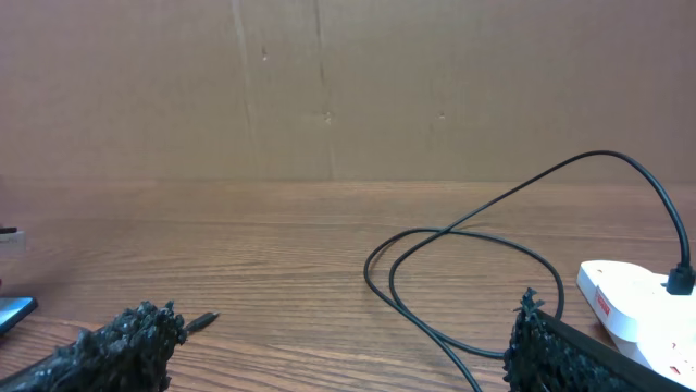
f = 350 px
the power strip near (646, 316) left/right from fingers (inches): right by 9
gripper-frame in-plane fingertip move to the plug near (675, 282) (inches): right by 10; down by 4
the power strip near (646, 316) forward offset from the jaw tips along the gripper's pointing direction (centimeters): 12
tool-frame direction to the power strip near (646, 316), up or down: down
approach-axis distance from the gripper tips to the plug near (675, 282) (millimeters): 137
